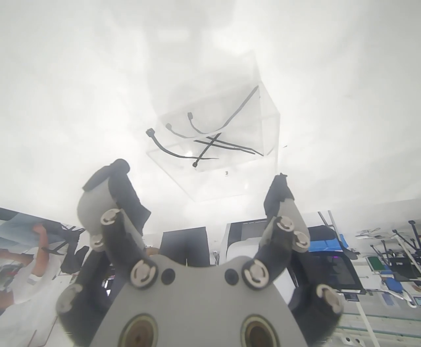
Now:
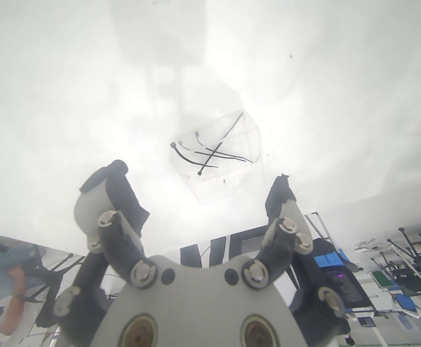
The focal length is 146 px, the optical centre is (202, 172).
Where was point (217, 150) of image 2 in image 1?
[219, 138]
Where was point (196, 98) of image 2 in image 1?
[189, 60]
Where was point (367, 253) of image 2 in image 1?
[368, 240]
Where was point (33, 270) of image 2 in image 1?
[54, 228]
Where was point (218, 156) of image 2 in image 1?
[219, 145]
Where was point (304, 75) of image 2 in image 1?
[372, 22]
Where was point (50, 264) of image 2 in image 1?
[69, 224]
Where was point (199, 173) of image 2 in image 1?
[194, 165]
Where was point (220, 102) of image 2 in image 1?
[225, 68]
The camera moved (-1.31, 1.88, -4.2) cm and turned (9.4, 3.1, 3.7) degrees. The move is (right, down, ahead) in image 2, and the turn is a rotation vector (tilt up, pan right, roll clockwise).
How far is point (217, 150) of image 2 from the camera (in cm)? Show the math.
In image 1: (219, 138)
Lens distortion: small
Without the rotation = (219, 138) rotated by (-9.4, -3.1, -3.7) degrees = (209, 162)
Shift in y = 162 - 150 = 12 px
Pixels from centre = 162 - 172 = -10 px
Depth = (focal length * move down - pixels from centre * move ahead) / shift = (146 * 1.88 - (-10) * (-4.2)) / 12 = (274.48 - 42) / 12 = 232.48 / 12 = 19.4 cm
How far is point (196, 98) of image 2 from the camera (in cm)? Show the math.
In image 1: (189, 60)
Lens distortion: small
Without the rotation = (189, 60) rotated by (-9.4, -3.1, -3.7) degrees = (177, 95)
Shift in x = 177 - 196 = -19 px
Pixels from centre = 177 - 202 = -25 px
Depth = (focal length * move right - pixels from centre * move ahead) / shift = (146 * (-1.31) - (-25) * (-4.2)) / (-19) = (-191.26 - 105) / (-19) = -296.26 / (-19) = 15.6 cm
